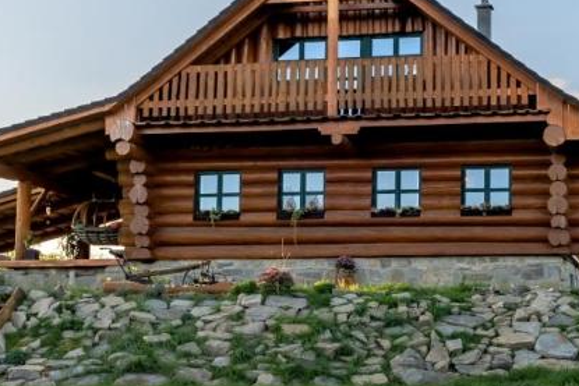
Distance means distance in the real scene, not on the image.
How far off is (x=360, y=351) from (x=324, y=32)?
34.5ft

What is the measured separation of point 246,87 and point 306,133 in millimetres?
1632

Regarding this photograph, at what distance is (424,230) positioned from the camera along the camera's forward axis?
22783mm

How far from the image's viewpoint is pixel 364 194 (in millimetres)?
23216

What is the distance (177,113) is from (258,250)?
3413mm

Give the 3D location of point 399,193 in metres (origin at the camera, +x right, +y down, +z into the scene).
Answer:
(2.34, -0.01, 23.08)

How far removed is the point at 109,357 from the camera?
16.2 metres

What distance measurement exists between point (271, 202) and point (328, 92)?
2.81 meters

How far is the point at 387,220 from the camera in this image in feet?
75.3

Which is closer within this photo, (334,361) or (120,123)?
(334,361)

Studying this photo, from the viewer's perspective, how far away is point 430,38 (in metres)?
23.9

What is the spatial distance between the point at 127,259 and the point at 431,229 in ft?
21.5

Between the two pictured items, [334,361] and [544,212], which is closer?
[334,361]

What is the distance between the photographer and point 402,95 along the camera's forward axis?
73.8 ft

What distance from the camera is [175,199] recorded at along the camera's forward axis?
24.1 metres

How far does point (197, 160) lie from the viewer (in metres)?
24.2

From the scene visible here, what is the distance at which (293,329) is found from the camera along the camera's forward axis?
1666 cm

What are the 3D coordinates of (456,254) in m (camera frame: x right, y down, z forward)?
(3.47, 1.27, 22.54)

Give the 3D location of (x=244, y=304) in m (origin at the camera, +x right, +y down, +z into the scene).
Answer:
(-0.72, 1.81, 17.94)

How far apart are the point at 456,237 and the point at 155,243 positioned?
6.54 meters

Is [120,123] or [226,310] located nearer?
[226,310]
